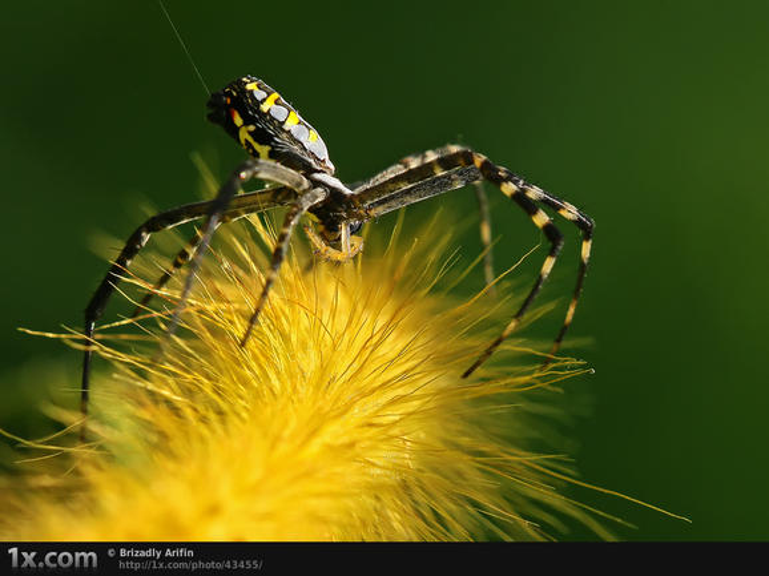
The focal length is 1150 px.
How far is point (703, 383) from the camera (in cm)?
10.4
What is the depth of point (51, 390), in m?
0.09
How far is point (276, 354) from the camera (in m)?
0.08
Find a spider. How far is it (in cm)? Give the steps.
Pixel: (329, 204)
Opposite edges: (137, 228), (576, 208)
Size in the image = sqrt((576 - 137)**2 + (228 - 208)**2) = 439 px
Physical size ~ 3.8 cm
Distance from the camera = focal length * physical size / size in the image = 1150 * 3.8 / 439 = 10.0 cm
